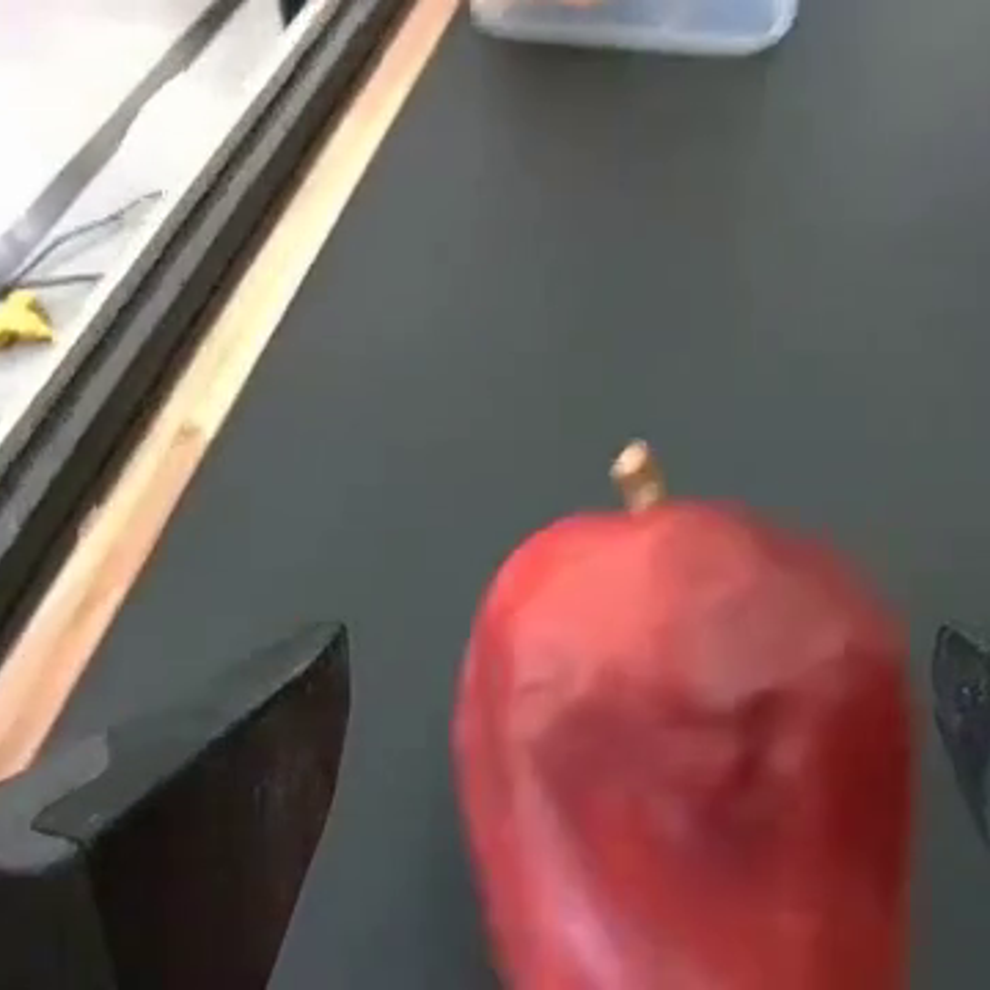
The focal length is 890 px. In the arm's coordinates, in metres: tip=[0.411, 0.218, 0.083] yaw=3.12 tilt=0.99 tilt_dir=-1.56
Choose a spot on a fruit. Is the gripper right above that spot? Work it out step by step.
Fruit: pixel (683, 730)
Spot straight below the gripper: (647, 671)
Gap right in the image ~ 0.004 m
Gap up in the image ~ -0.008 m
Image right, in the arm's axes = (cos(yaw), sin(yaw)) = (cos(3.12), sin(3.12)) = (-1.000, 0.022)
Image up, in the arm's axes = (-sin(yaw), cos(yaw)) = (-0.022, -1.000)
Move = gap right * image right + gap up * image up = 0.004 * (-1.000, 0.022) + (-0.008) * (-0.022, -1.000) = (-0.004, 0.008) m
Goal = tip + move = (0.411, 0.218) + (-0.004, 0.008) = (0.407, 0.226) m
Length of the move = sqrt((-0.004)**2 + 0.008**2) = 0.009 m
Lined up (within 0.02 m)? 0.009 < 0.02, so yes
